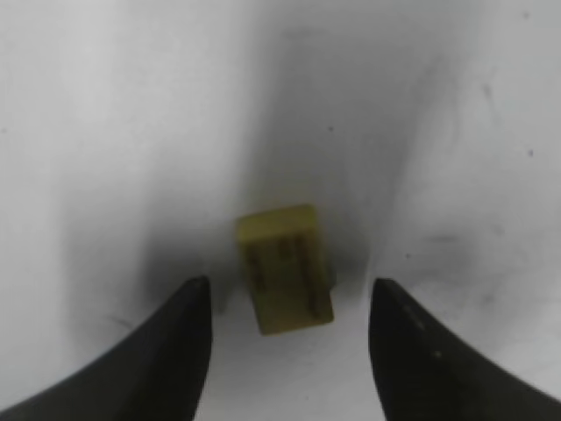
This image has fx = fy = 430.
> How much must you move, and which ways, to put your fingers on the small eraser @ 286,270, in cm?
left by 0.1 centimetres / up by 1.7 centimetres / back by 0.1 centimetres
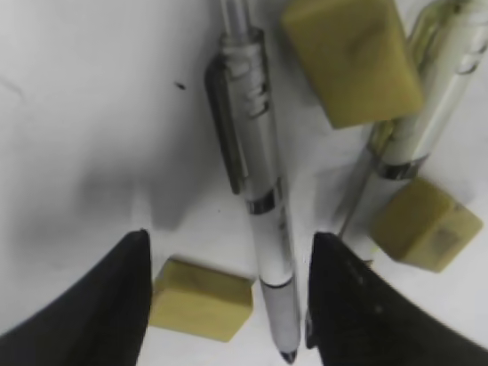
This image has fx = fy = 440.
> How much must you move, and which ways, to put your fingers on the tan eraser @ 200,298, in cm?
left by 1.0 centimetres / down by 2.5 centimetres / forward by 2.0 centimetres
